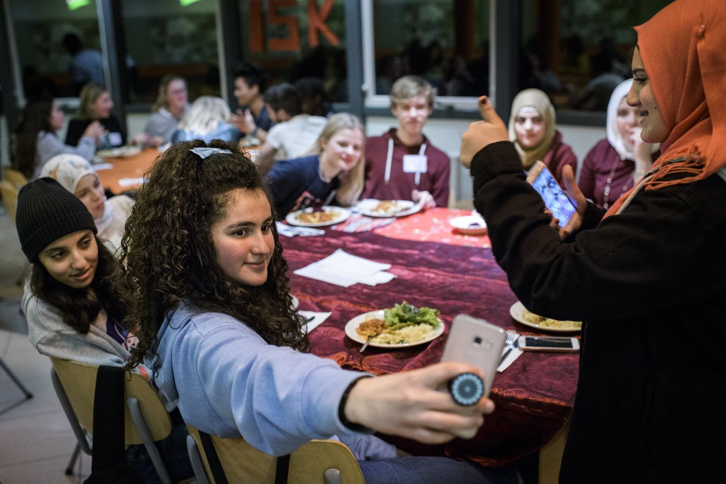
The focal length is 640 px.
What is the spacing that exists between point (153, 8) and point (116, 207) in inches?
252

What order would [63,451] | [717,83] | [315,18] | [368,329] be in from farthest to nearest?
1. [315,18]
2. [63,451]
3. [368,329]
4. [717,83]

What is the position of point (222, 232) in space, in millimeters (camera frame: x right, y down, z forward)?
(-303, -20, 1394)

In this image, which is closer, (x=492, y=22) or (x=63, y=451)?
(x=63, y=451)

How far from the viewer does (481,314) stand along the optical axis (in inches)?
85.7

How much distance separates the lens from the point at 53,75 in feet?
30.2

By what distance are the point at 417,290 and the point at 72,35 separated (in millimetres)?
8035

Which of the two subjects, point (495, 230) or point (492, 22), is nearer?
point (495, 230)

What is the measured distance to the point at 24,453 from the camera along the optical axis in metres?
2.93

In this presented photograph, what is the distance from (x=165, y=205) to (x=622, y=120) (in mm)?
3018

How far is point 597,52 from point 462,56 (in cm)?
125

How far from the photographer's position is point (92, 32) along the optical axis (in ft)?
28.7

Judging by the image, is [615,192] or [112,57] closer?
[615,192]

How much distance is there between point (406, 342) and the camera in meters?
1.93

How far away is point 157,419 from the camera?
5.68 ft

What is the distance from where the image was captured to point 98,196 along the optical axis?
2930mm

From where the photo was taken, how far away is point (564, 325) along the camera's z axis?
201 centimetres

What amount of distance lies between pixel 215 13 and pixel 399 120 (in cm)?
445

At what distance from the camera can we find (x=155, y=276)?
4.57ft

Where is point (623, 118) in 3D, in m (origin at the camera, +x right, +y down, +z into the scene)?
(1.48, -0.70, 3.65)

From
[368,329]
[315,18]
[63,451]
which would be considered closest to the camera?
[368,329]

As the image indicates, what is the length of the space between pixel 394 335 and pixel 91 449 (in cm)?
105

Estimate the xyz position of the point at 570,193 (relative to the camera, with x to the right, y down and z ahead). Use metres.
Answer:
(0.52, -0.12, 1.61)
